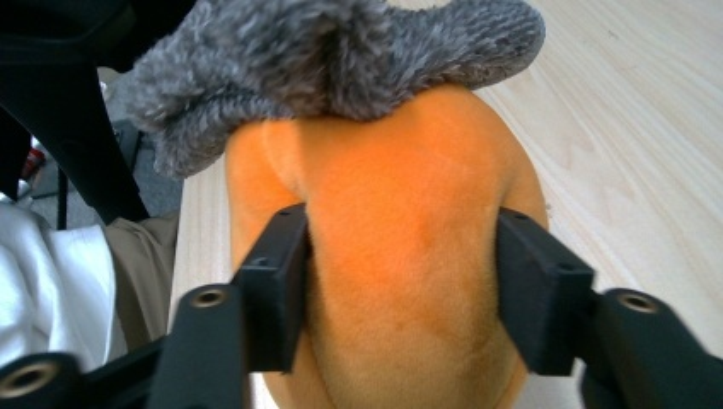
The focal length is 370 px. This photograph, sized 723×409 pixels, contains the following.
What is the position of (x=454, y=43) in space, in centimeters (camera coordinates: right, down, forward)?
(2.9, -5.0, 11.5)

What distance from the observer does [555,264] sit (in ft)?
0.23

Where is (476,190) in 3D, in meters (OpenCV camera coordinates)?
(0.028, -0.003, 0.090)

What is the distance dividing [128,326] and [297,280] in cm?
25.7

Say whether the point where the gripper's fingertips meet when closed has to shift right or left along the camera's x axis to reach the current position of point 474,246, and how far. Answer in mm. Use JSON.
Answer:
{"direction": "right", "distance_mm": 18}

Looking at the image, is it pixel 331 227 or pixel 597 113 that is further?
pixel 597 113

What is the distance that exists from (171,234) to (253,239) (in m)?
0.26

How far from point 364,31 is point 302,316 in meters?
0.07

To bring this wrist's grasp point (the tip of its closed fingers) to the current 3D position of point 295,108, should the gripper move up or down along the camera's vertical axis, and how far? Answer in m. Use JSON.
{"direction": "up", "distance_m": 0.033}

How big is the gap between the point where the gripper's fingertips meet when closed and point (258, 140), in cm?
4.9

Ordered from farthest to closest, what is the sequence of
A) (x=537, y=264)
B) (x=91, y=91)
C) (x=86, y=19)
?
(x=91, y=91) > (x=86, y=19) > (x=537, y=264)

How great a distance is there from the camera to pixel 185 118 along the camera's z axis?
0.12m

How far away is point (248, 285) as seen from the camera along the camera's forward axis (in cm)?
6.9

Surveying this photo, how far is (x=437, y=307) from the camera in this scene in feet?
0.26

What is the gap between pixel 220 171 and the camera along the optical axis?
0.803ft

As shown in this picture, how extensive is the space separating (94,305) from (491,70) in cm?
29.6

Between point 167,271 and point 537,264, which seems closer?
point 537,264

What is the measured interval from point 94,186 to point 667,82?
558mm

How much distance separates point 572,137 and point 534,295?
202 mm

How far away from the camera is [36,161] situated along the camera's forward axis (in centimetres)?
122.0

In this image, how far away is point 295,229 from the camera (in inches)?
3.27

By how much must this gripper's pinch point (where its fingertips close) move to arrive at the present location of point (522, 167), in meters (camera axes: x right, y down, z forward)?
(0.040, -0.018, 0.000)

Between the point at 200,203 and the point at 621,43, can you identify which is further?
the point at 621,43

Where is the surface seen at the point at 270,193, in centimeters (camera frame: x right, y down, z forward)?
(-2.3, -0.3, 9.5)

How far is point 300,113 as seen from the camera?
0.10m

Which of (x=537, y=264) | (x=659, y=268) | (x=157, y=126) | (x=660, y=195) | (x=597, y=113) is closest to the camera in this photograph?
(x=537, y=264)

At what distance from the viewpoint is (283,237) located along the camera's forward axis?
0.08 meters
